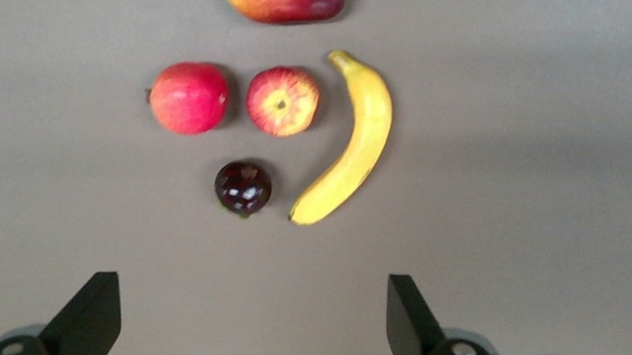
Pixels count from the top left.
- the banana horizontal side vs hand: right
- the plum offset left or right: left: 2.9 cm
